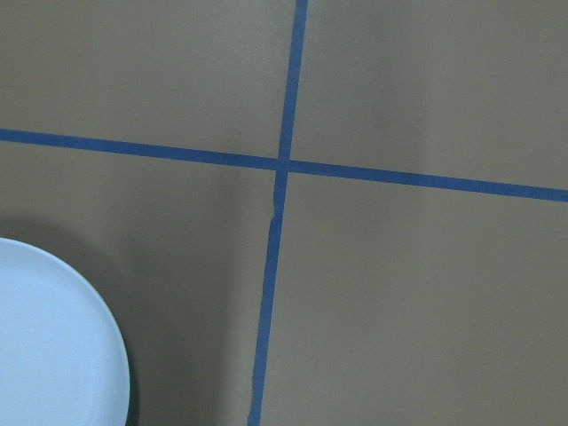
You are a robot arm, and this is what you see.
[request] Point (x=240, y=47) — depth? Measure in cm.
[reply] 34.3
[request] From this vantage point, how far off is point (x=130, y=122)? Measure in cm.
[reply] 33.9
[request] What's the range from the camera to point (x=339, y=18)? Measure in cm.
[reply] 34.5
